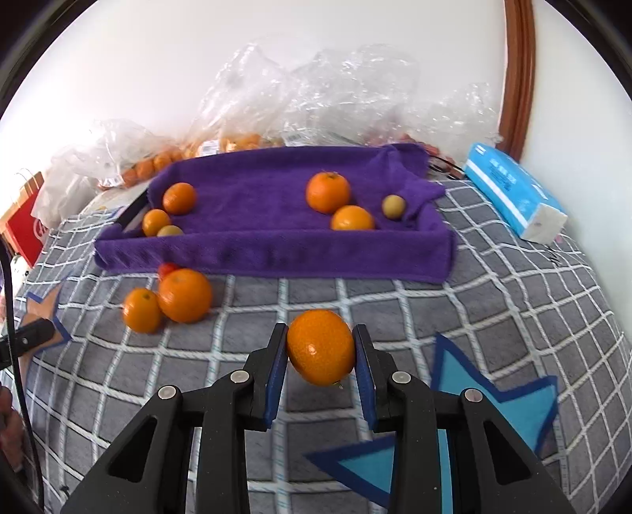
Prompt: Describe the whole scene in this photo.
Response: A black gripper holds a round orange fruit above a table covered with a grey and white checked cloth. Behind it is a tray lined with purple fabric with several fruits in it, and more fruit in clear plastic bags lies further back. Star shapes are visible on the cloth, and a blue and white package sits on the right.

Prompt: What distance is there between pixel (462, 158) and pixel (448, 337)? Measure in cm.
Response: 38.9

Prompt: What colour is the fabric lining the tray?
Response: The fabric lining the tray is purple.

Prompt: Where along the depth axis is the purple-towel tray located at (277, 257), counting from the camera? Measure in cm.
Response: 16.9

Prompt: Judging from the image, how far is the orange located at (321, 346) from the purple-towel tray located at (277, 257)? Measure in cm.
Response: 8.7

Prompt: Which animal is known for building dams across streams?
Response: The beaver.

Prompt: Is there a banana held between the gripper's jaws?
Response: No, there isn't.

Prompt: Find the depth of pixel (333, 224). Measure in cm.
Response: 19.4

